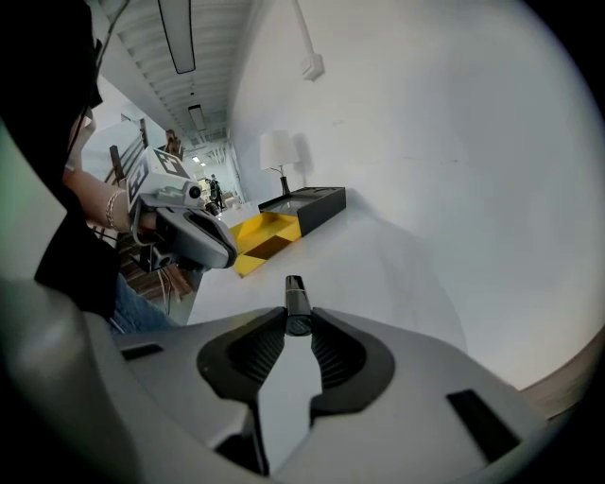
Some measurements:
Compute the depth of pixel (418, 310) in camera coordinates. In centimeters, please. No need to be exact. about 16 centimeters
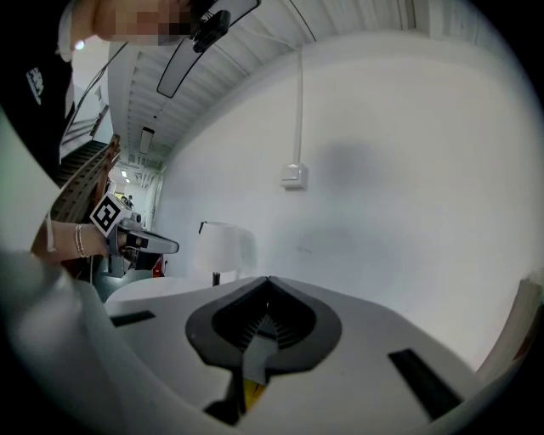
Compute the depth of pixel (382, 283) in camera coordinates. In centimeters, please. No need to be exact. about 28 centimeters
